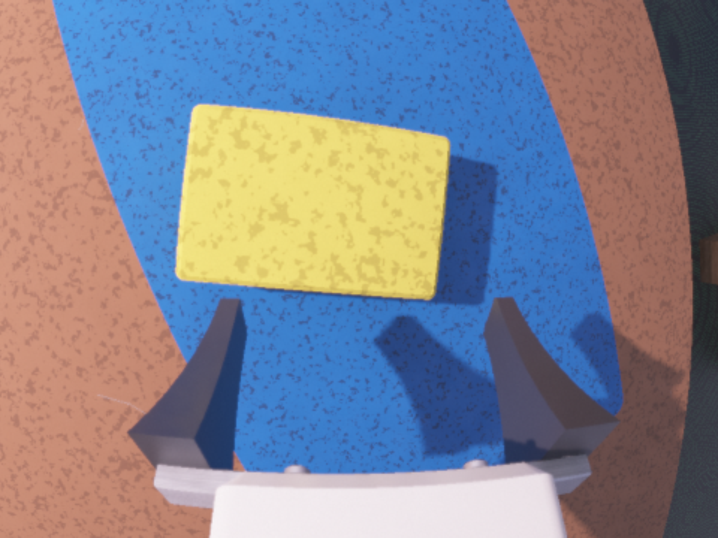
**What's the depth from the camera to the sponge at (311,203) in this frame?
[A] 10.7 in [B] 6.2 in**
B

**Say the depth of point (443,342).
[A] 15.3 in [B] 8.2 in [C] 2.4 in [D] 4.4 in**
B

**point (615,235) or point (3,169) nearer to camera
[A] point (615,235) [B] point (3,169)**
B

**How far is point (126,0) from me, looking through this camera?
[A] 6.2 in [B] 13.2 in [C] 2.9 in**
A

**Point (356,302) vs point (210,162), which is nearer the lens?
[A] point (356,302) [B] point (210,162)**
B

